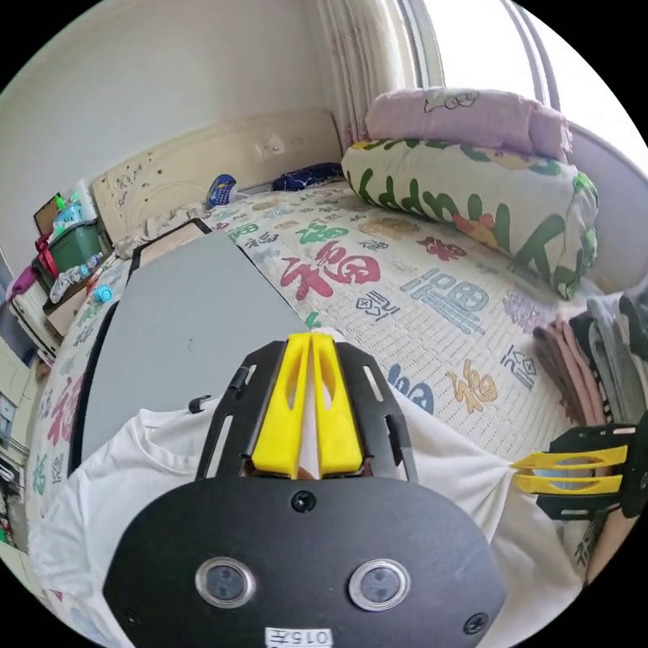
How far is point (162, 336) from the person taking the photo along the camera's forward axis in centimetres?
60.5

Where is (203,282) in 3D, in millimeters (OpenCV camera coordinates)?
(-505, -179, 825)

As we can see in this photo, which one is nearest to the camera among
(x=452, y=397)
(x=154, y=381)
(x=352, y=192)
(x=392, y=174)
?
(x=452, y=397)

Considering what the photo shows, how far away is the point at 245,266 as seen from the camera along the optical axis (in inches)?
34.19

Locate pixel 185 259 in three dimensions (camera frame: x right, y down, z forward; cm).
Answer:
(-79.1, -38.2, 107.2)

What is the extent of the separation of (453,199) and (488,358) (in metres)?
0.80

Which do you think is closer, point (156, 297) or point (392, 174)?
point (156, 297)

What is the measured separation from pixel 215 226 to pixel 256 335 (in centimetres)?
133.9

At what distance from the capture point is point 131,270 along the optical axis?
47.47 inches

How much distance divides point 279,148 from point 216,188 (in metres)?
0.95

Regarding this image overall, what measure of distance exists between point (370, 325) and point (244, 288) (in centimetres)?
46.2

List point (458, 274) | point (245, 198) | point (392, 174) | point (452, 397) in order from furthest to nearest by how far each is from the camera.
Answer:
point (245, 198)
point (392, 174)
point (458, 274)
point (452, 397)

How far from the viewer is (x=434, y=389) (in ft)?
1.33

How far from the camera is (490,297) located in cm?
59.4

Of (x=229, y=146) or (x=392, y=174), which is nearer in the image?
(x=392, y=174)

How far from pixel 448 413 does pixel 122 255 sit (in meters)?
2.55

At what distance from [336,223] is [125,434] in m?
1.25

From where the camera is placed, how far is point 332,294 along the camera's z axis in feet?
2.17

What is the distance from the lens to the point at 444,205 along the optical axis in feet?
2.91

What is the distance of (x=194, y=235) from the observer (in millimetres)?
1409

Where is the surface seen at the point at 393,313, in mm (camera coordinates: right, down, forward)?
(189, -29, 579)

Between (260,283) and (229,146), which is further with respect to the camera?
(229,146)

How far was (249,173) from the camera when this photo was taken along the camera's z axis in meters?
2.20
